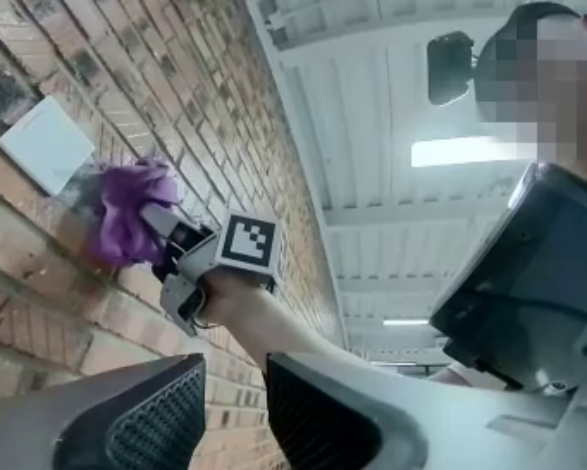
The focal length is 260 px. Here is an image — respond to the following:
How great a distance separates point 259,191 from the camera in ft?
2.752

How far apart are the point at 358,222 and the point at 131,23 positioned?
2.275m

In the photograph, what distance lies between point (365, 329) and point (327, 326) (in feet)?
6.447

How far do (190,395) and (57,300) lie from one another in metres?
0.253

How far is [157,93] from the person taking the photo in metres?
0.381

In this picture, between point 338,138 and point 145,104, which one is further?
point 338,138

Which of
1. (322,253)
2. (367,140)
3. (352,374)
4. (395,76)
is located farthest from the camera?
(322,253)

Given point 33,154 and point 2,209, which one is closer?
point 2,209

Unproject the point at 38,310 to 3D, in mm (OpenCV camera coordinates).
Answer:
(-265, 90, 191)

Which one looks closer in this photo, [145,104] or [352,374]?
[352,374]

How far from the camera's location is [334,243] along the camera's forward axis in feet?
9.341

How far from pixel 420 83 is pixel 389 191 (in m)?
0.954

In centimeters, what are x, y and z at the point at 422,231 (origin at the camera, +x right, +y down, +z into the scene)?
(126.1, -2.2, 252.5)

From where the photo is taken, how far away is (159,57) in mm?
379

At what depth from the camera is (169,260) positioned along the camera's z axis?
0.299 metres

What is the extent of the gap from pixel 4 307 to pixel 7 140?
0.174m

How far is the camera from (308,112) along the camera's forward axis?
1673mm

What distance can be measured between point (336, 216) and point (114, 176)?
7.510ft

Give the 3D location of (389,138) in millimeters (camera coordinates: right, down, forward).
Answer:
(699, -664, 1783)

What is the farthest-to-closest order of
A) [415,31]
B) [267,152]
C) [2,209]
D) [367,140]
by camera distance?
1. [367,140]
2. [415,31]
3. [267,152]
4. [2,209]

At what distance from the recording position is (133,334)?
323mm

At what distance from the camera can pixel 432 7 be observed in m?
1.081

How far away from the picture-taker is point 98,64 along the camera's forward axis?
0.256m
